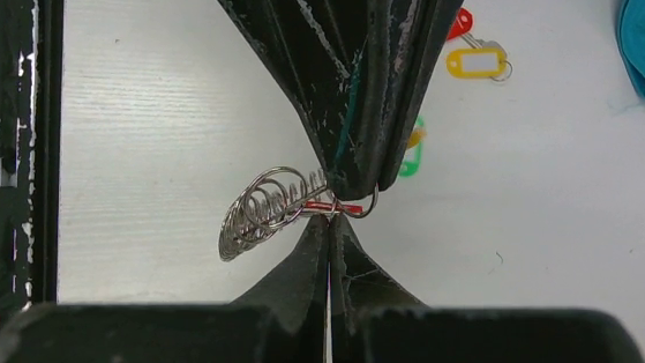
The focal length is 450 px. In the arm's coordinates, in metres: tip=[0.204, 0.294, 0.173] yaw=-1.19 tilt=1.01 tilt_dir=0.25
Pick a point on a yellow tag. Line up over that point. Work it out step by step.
Yellow tag: pixel (475, 61)
Spot straight below the gripper: (280, 221)
Gap right in the picture ≈ 0.148 m
Gap up in the picture ≈ 0.123 m
Picture right, in the arm's axes = (cos(yaw), sin(yaw)) = (cos(-1.19), sin(-1.19)) = (0.372, -0.928)
Picture up, in the arm's axes = (-sin(yaw), cos(yaw)) = (0.928, 0.372)
Move = gap right × picture right + gap up × picture up = 0.148 × (0.372, -0.928) + 0.123 × (0.928, 0.372) = (0.169, -0.092) m
Target = tip + move = (0.204, 0.294) + (0.169, -0.092) = (0.373, 0.202) m
Distance to move = √(0.169² + (-0.092)²) = 0.192 m
Lined up before the move (within 0.02 m)? 0.192 ≥ 0.02, so no
